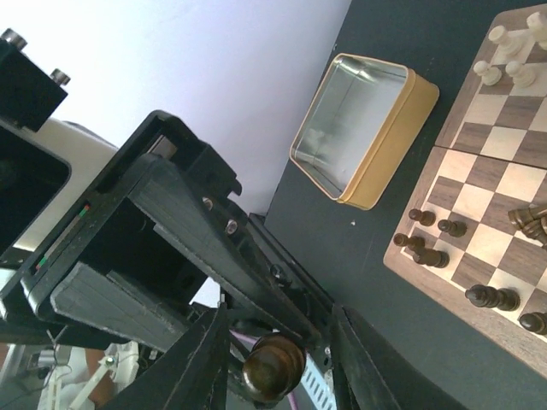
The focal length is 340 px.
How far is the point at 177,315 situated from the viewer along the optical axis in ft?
0.35

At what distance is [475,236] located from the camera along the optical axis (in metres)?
0.30

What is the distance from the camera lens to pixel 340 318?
0.08 metres

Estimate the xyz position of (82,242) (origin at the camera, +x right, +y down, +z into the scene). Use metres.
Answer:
(-0.067, 0.013, 0.119)

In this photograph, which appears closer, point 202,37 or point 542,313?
point 542,313

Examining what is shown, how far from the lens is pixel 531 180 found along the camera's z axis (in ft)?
0.89

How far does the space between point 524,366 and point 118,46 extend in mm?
694

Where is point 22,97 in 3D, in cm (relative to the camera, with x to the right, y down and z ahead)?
(-6.5, -2.8, 8.7)

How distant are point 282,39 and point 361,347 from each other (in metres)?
0.71

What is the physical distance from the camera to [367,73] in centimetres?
52.5

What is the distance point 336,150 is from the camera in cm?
55.3

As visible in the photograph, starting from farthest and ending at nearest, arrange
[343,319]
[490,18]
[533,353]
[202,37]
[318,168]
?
[202,37]
[318,168]
[490,18]
[533,353]
[343,319]

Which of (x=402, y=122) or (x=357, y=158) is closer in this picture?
(x=402, y=122)

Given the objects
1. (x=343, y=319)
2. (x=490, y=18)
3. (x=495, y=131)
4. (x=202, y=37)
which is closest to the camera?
(x=343, y=319)

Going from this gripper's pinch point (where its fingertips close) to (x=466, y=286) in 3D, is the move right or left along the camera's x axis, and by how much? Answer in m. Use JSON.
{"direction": "right", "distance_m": 0.174}

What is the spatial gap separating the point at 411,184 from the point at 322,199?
6.84 inches

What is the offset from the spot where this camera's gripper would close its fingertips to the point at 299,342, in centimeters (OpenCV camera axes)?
(0.6, 0.8, 0.5)

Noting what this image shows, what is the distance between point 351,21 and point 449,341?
551 millimetres

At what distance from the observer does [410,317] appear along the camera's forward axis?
1.198 ft

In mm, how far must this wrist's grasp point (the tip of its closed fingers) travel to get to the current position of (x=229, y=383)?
26

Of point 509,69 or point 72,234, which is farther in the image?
point 509,69

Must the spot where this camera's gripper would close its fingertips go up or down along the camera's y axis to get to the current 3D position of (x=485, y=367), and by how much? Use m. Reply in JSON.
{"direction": "down", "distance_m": 0.109}

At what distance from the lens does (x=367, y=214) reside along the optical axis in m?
0.46

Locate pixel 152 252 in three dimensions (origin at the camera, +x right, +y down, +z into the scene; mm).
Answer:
(-49, 19, 140)

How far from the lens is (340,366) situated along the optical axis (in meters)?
0.08

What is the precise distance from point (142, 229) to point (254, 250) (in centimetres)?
5.1

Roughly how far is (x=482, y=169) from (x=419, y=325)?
0.17 metres
